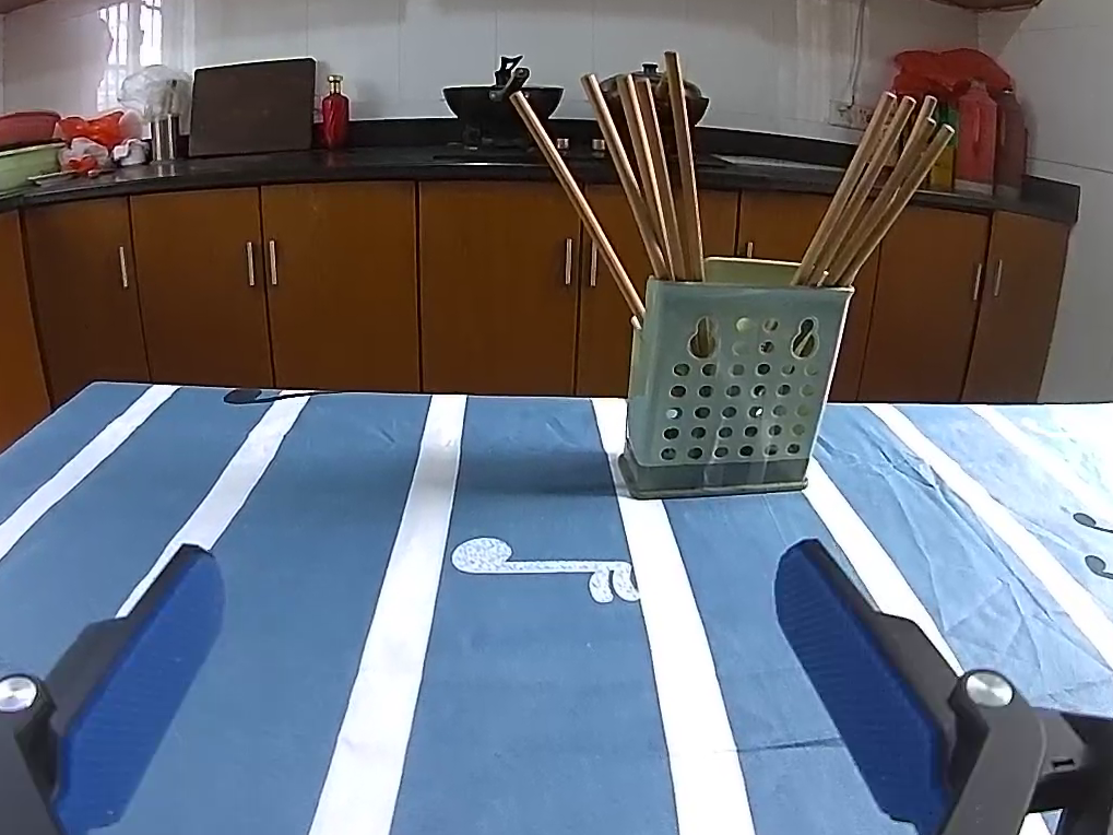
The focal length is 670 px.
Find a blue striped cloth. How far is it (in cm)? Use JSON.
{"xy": [501, 769], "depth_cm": 21.9}
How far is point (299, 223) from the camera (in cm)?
147.7
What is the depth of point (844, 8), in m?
1.770
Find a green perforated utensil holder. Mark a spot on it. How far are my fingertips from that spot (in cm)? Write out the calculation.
Where the fingertips would meet: at (501, 540), depth ≈ 13.1 cm
Green perforated utensil holder: at (732, 355), depth ≈ 37.6 cm
Ahead = object depth - fingertip depth = 37.6 - 13.1 = 24.5 cm
Right of the fingertips ≈ 13.4 cm
Down from the fingertips ≈ -4.0 cm
Straight-line distance = √(ahead² + right² + down²) = √(24.5² + 13.4² + (-4.0)²) = 28.2 cm
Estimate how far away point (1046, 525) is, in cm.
34.6
